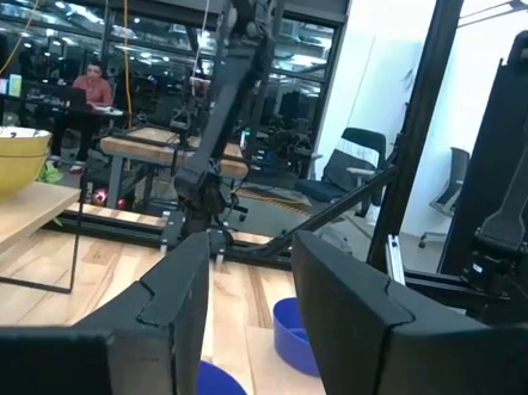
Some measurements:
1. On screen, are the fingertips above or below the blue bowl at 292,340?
Above
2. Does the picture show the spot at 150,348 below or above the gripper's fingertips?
Below
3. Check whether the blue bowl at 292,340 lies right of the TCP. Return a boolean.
True
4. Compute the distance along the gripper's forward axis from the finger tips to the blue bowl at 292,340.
Roughly 28.3 cm
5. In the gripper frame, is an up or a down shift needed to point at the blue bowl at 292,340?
Down
